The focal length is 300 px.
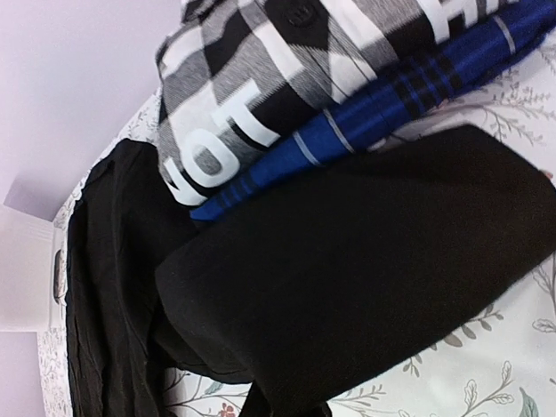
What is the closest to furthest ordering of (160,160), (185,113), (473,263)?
(473,263), (185,113), (160,160)

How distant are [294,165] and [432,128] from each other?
0.080 meters

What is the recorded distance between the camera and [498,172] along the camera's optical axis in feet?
0.369

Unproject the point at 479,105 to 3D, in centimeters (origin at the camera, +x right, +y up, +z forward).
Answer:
(10.9, 5.6, 13.2)

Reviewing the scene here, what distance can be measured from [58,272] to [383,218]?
0.642 m

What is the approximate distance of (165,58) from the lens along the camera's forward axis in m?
0.195

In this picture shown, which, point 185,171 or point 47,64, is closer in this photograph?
point 185,171

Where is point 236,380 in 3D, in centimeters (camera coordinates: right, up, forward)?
(-2.9, -11.9, 18.5)

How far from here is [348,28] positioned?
0.111 metres

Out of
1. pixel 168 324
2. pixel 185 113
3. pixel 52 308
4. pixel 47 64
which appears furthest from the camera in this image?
pixel 52 308

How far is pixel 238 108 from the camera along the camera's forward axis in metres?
0.142

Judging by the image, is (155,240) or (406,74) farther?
(155,240)

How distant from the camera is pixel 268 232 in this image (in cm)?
16.1

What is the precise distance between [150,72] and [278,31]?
1.032ft

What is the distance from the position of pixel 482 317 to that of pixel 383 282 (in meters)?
0.057

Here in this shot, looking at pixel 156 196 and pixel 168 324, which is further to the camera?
pixel 156 196

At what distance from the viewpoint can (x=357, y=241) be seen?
0.433ft

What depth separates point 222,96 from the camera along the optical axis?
14.7 cm

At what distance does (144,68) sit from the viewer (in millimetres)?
353

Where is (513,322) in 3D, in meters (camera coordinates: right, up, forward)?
(0.108, -0.052, 0.103)

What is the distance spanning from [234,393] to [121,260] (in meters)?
0.141

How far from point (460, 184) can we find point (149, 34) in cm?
36.9

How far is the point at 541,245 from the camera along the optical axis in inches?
3.63
